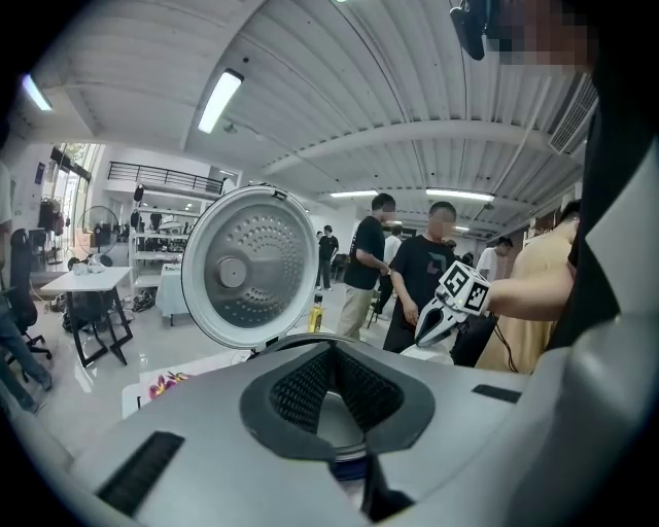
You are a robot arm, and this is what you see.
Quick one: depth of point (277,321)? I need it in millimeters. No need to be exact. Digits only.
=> 292
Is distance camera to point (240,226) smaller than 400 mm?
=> Yes
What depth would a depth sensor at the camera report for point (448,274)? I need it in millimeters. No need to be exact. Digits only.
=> 283
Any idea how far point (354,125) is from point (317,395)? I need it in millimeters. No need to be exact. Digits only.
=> 2556
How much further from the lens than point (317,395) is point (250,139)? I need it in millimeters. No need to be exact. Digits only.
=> 2025
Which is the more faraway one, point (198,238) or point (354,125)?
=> point (354,125)
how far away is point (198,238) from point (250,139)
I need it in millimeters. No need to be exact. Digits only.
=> 3170
